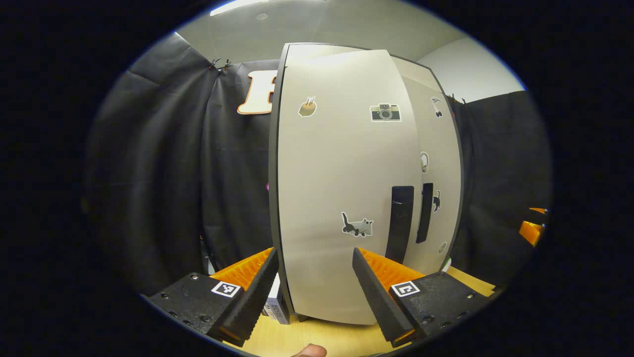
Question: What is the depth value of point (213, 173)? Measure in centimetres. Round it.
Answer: around 60 cm

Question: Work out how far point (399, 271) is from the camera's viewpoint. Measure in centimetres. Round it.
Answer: around 9 cm

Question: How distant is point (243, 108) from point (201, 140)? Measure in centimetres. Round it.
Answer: around 26 cm

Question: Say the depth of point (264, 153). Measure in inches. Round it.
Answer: around 25 in

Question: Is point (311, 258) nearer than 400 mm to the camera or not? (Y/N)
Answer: Y

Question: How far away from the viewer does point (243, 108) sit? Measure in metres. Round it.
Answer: around 0.61 m

